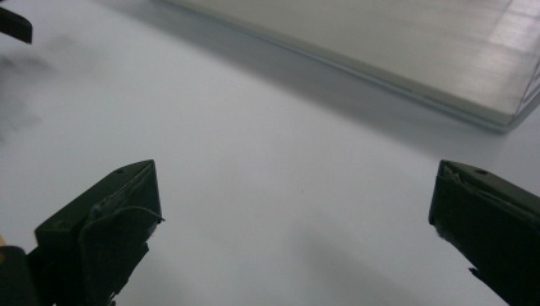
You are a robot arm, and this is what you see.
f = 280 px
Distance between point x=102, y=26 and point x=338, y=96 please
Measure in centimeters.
28.6 centimeters
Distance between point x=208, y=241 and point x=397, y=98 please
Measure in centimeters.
16.7 centimeters
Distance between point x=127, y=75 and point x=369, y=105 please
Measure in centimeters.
21.8 centimeters
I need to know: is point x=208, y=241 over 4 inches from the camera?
Yes.
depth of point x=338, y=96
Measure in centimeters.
Maybe 21.5 centimeters.
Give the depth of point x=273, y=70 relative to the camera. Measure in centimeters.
Looks like 24.0 centimeters.
